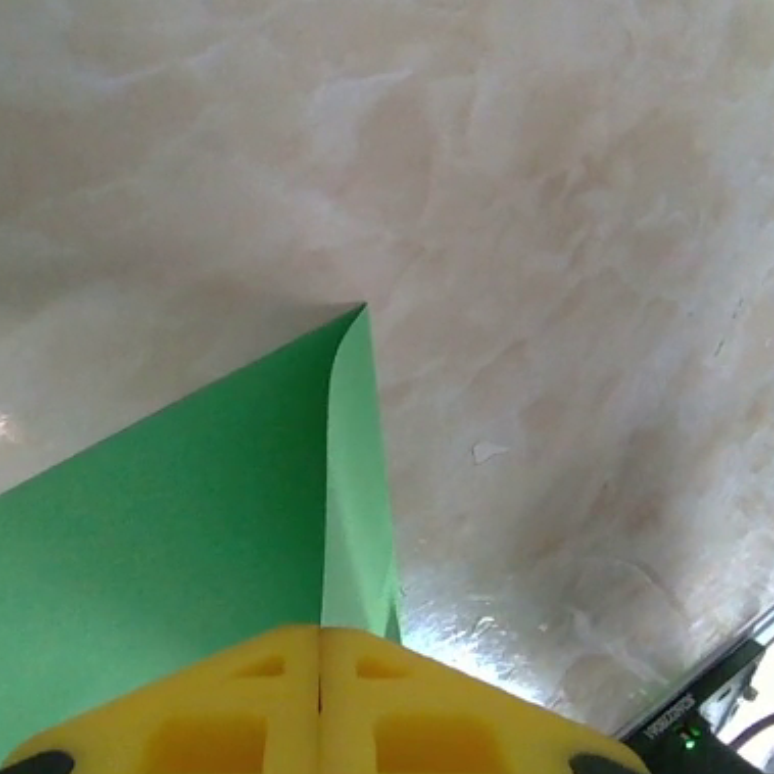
Is the arm lined up on the thin bright green paper sheet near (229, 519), give or take 2 inches?
Yes
How far forward is the thin bright green paper sheet, measured from the fingertips along where the gripper points, in inches? Use a full sentence.
Along the tool axis, the thin bright green paper sheet sits beyond the tool tip by 2.3 inches.
